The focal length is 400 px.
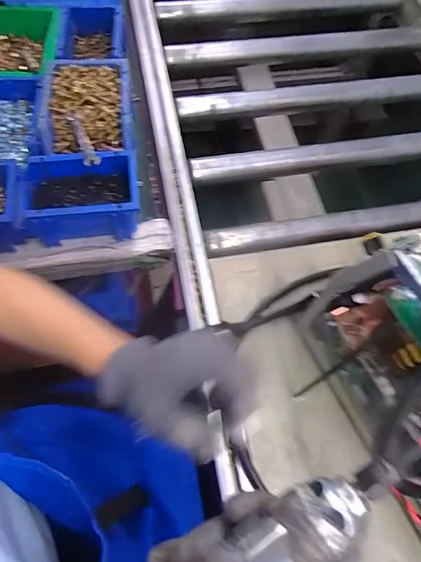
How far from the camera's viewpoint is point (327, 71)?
940 mm

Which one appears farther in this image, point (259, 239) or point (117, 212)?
point (259, 239)

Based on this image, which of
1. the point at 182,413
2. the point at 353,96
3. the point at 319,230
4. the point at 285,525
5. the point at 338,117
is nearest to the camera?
the point at 285,525

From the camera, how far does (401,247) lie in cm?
32.1

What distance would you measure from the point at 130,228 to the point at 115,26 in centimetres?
39.8

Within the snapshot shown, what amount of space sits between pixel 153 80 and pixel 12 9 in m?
0.26

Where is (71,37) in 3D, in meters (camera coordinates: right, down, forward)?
(-0.248, -0.434, 0.701)

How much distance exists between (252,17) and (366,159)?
467mm

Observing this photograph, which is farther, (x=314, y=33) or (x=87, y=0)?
(x=314, y=33)

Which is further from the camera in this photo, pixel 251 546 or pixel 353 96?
pixel 353 96

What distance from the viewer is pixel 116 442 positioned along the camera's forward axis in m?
0.51

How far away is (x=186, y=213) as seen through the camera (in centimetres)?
60.9

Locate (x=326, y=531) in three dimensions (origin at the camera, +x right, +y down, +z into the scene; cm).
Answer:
(6.3, 13.7, 21.8)

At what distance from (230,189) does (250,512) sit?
2.617 feet

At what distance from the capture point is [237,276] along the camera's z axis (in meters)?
0.56

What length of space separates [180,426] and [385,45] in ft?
3.16

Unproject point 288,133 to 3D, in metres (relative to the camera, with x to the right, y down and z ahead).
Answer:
(0.209, -0.398, 1.070)

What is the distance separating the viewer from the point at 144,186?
592 mm

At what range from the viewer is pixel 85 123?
55.9cm

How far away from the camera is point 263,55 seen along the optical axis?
0.83 m

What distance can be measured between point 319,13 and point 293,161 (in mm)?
487

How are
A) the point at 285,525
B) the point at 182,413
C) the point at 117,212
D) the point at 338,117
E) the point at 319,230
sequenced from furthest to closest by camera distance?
the point at 338,117 → the point at 319,230 → the point at 117,212 → the point at 182,413 → the point at 285,525

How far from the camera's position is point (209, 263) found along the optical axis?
571 millimetres
